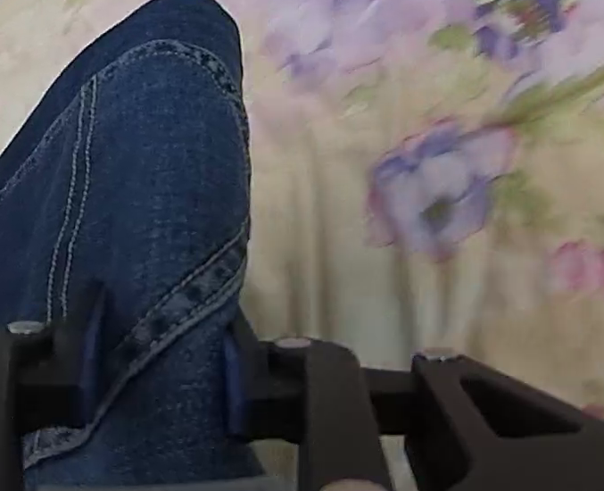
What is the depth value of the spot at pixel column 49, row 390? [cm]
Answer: 8.9 cm
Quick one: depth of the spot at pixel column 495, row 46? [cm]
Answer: 28.4 cm
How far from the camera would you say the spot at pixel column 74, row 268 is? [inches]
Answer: 5.5 in
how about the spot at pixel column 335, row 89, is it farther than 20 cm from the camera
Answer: Yes
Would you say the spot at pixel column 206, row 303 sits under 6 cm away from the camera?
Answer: No
